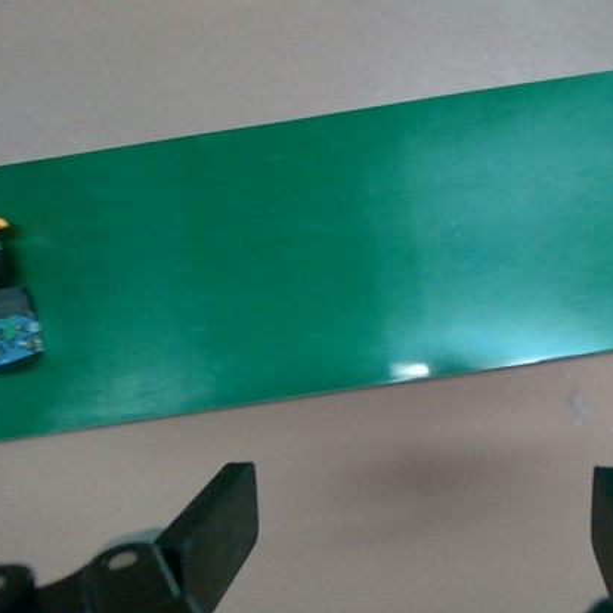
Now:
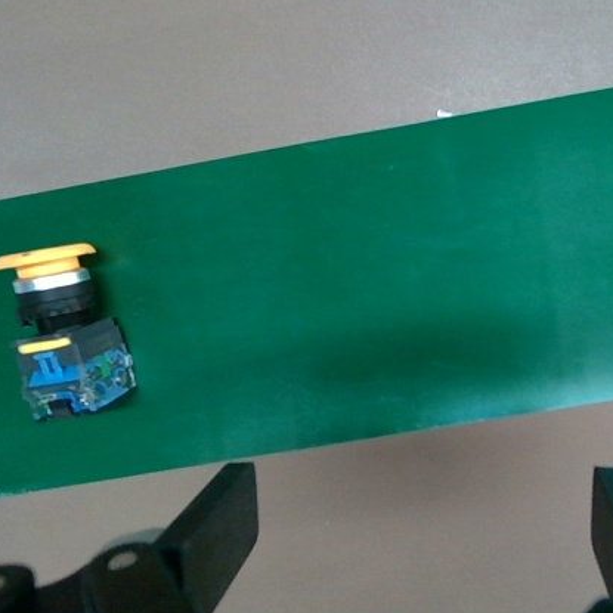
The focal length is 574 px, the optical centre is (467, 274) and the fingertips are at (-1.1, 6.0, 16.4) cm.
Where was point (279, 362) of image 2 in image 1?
[175, 332]
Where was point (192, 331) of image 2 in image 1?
[97, 301]
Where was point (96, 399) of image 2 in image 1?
out of view
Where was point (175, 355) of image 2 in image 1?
[78, 323]
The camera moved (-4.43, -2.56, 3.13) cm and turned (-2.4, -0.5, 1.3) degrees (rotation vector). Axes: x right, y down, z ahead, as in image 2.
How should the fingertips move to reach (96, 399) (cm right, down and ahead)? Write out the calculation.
Match in image 1: out of view, so can't triangulate
Depth by eye ≈ 26.7 cm
Right of the camera ≈ -17.5 cm
Down from the camera ≈ 5.9 cm
From the fingertips = (right, down, depth) - fingertips = (-17.5, 5.9, 26.7) - (-1.1, 6.0, 16.4) = (-16.4, -0.1, 10.3) cm
Would closing now pinch that exact spot? no
